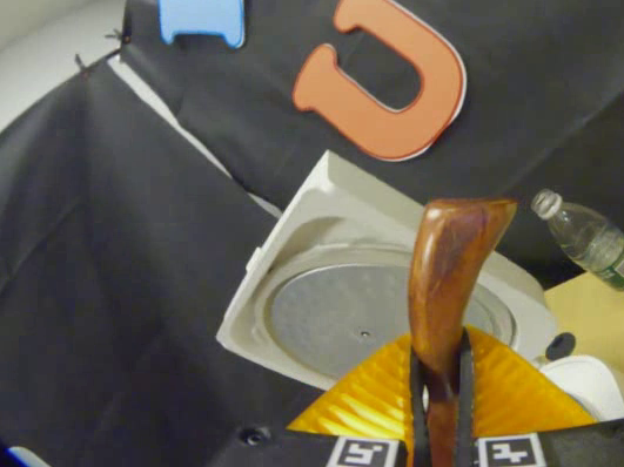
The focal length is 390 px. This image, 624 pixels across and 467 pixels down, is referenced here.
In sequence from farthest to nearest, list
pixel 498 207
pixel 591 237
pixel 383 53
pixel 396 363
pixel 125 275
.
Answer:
pixel 125 275
pixel 383 53
pixel 591 237
pixel 396 363
pixel 498 207

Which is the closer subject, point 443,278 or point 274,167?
point 443,278

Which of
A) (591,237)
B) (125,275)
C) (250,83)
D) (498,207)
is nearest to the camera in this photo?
(498,207)

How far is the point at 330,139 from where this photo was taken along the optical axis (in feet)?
2.04

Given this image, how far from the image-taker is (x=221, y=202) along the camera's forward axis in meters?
0.83

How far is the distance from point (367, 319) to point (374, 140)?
405mm

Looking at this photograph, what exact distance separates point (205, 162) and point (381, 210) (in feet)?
2.18

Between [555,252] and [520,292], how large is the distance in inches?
16.92

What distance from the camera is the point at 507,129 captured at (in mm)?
463

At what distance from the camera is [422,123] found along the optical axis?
0.53 m

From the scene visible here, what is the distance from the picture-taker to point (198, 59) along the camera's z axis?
26.32 inches

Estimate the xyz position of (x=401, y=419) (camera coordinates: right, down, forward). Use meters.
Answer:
(0.018, 0.056, 0.085)

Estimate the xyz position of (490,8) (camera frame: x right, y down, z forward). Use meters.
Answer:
(0.217, -0.342, 0.373)

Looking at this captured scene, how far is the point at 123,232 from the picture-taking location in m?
1.06

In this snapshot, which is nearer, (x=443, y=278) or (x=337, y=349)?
(x=443, y=278)

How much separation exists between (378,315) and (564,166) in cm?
40.7

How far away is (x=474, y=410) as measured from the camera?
0.08 meters

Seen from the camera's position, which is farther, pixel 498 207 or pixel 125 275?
pixel 125 275

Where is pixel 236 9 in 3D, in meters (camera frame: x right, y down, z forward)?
(-0.178, -0.448, 0.574)

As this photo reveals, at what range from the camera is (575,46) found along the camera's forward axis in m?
0.33

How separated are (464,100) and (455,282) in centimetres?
47.3

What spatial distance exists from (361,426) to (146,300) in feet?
3.34

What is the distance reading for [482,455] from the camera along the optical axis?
0.192 ft
